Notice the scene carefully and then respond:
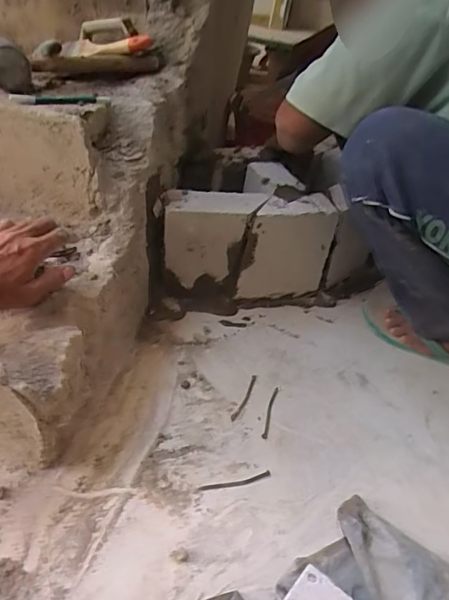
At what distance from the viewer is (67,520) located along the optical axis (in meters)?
0.558

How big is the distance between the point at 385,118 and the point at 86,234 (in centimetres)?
47.6

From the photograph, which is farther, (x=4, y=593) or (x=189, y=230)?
(x=189, y=230)

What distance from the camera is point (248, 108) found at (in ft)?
3.943

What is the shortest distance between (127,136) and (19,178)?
0.624 ft

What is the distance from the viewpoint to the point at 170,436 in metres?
0.668

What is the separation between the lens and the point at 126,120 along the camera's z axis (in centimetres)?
75.3

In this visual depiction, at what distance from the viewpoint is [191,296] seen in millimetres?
893

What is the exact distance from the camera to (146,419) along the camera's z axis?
68.5 cm

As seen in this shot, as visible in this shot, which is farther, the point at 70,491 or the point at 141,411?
the point at 141,411

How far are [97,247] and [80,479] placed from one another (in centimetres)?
33.7

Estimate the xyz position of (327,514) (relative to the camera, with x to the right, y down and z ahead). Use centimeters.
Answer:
(13.4, 28.0, 60.8)

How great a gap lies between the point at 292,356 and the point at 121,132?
0.466 metres

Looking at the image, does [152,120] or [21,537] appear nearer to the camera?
[21,537]

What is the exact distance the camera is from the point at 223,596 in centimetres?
51.2

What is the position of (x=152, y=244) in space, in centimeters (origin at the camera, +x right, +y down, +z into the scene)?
(-12.5, -9.5, 81.2)

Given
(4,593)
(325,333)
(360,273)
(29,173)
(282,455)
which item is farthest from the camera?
(360,273)

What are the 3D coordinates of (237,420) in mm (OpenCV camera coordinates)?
(19, 182, 706)

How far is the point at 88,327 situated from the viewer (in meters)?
0.639

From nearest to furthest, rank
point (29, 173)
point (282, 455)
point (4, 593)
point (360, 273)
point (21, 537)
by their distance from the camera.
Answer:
1. point (4, 593)
2. point (21, 537)
3. point (282, 455)
4. point (29, 173)
5. point (360, 273)

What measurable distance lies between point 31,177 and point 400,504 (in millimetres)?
738

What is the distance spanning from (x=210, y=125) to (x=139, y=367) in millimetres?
573

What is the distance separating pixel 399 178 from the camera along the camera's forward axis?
1.983 feet
